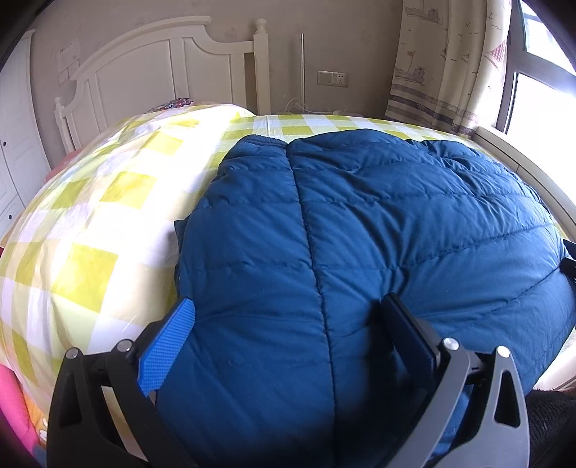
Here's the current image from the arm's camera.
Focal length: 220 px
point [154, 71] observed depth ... 78.2 cm
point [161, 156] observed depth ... 24.9 cm
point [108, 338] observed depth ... 10.7 cm
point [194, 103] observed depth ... 91.4 cm
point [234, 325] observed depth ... 10.3 cm
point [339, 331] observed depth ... 10.1 cm
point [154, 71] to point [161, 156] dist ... 109.3 cm
